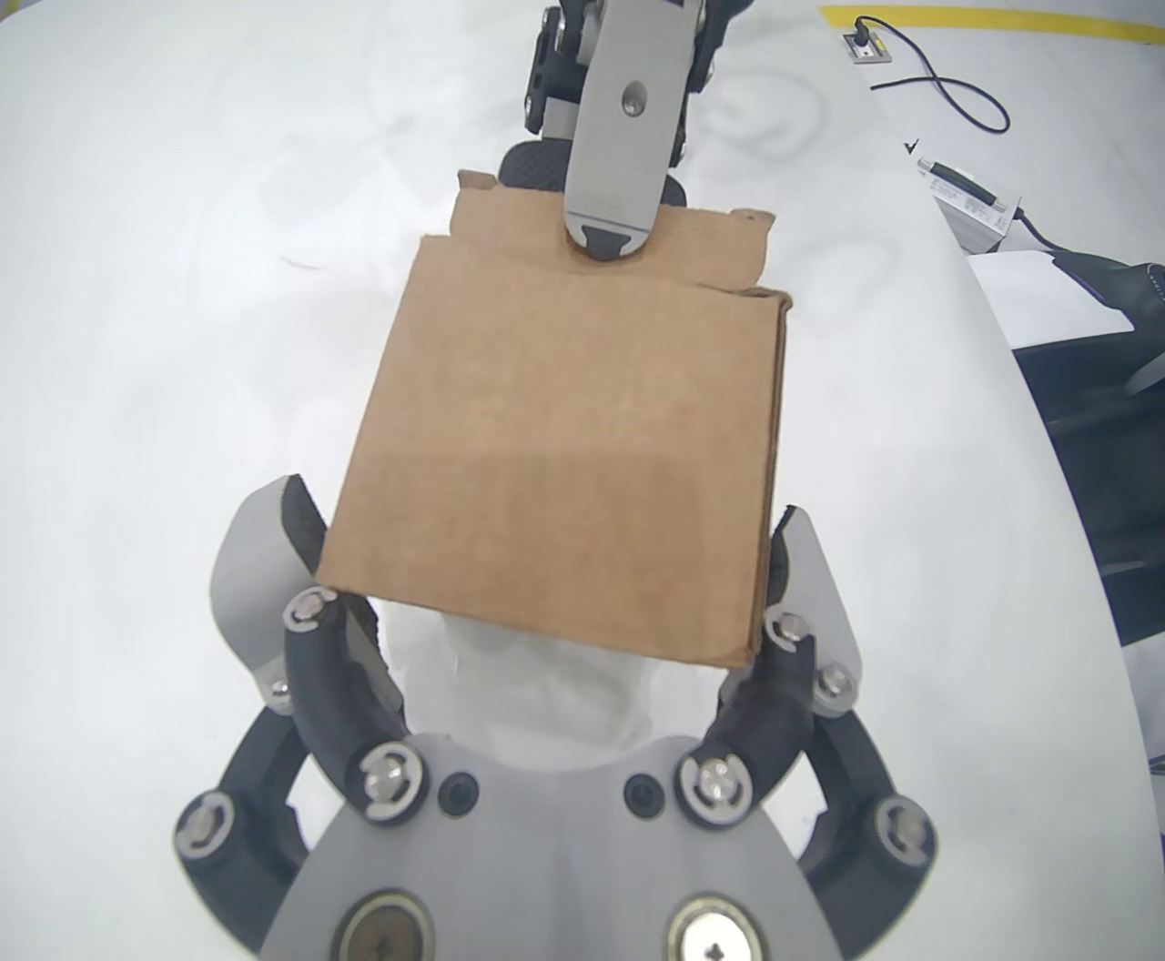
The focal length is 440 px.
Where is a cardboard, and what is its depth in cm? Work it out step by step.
Position in the image: (564, 455)
Edges: (378, 372), (774, 447)
Size in the image = sqrt((774 - 378)**2 + (447 - 372)**2) = 403 px
Actual size ~ 8.5 cm
Distance = focal length * actual size / size in the image = 440 * 8.5 / 403 = 9.3 cm
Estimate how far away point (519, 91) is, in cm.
21.3
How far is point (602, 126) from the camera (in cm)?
8.9
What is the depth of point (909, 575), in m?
0.156
